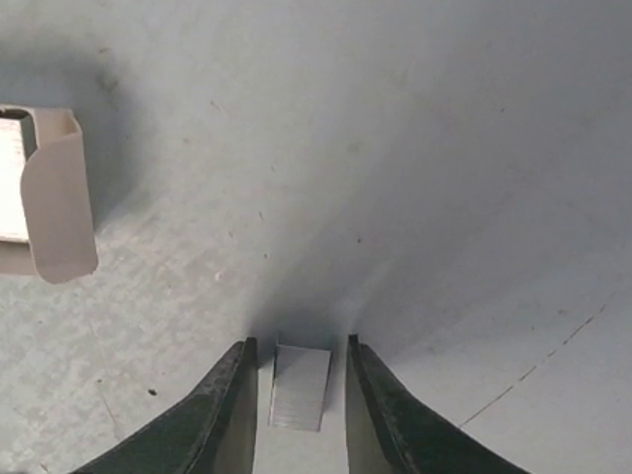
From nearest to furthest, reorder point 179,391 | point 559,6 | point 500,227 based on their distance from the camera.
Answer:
point 559,6
point 500,227
point 179,391

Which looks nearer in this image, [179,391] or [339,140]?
[339,140]

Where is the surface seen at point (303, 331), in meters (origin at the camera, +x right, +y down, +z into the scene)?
(-0.003, 0.022, 0.147)

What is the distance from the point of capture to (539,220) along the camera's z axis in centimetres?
13.0

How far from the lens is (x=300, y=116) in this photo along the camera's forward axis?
12.2 cm

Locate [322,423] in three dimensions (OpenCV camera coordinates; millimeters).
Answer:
(2, 47, 162)

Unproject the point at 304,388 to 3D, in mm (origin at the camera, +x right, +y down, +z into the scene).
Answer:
(-3, 35, 149)

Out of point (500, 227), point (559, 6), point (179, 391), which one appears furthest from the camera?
point (179, 391)

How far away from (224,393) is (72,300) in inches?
2.35

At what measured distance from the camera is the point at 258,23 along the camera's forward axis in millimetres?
114

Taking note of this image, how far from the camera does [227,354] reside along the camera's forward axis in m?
0.13

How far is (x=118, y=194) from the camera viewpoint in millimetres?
132

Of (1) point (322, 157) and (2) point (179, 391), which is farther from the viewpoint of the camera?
(2) point (179, 391)

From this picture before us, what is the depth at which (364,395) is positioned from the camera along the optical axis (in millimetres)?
105

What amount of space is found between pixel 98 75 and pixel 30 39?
0.042ft

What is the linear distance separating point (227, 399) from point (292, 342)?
49 mm

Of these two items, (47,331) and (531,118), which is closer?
(531,118)

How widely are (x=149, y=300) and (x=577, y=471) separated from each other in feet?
0.39

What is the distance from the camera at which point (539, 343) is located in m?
0.15

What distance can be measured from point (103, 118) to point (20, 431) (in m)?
0.10

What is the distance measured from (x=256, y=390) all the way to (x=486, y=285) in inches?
2.21

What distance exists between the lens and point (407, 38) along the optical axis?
114 mm

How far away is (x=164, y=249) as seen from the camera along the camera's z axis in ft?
0.45
